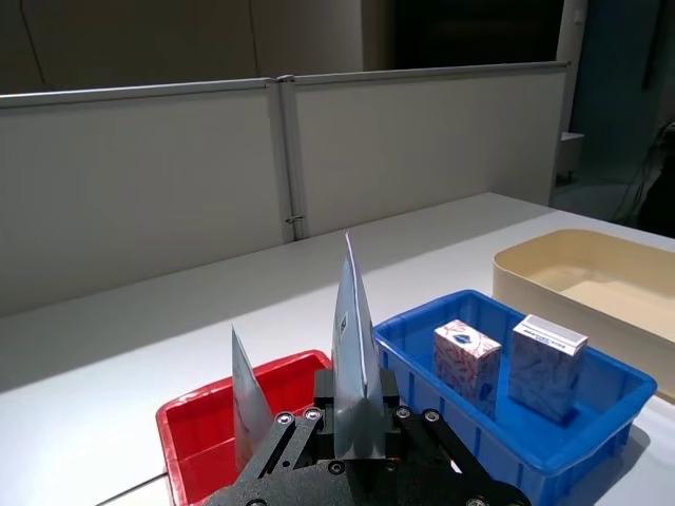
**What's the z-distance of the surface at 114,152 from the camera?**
approximately 741 mm

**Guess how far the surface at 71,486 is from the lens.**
approximately 411 mm

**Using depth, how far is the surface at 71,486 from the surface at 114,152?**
approximately 544 mm

